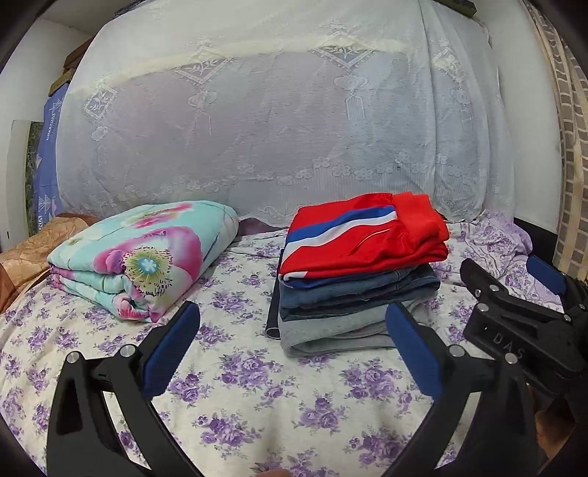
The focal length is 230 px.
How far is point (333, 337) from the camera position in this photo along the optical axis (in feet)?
0.92

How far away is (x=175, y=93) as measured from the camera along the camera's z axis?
54.1 cm

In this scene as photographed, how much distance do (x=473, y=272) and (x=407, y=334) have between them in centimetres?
8.2

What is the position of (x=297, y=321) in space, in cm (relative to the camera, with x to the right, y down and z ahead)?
(0.7, 10.6, 28.4)

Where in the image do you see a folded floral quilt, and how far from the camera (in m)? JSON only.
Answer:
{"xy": [143, 257], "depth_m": 0.319}

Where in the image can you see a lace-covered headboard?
[275,128]

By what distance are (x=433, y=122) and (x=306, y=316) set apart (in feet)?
2.08

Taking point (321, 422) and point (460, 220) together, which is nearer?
point (321, 422)

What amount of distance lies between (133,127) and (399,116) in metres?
0.85

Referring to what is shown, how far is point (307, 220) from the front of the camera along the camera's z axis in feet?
1.20

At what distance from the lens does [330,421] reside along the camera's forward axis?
0.607 feet

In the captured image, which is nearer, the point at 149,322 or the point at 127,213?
the point at 149,322

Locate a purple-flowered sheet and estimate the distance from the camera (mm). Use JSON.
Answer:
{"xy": [257, 385], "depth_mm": 236}

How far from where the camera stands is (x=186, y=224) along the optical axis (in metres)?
0.47

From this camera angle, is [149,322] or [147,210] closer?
[149,322]

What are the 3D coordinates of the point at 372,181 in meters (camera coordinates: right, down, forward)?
(0.219, -0.163, 0.578)

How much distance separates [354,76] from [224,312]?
2.283ft

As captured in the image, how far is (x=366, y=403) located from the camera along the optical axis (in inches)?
7.99

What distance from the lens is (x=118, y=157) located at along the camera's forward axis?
591 millimetres

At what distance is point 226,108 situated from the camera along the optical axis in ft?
1.87
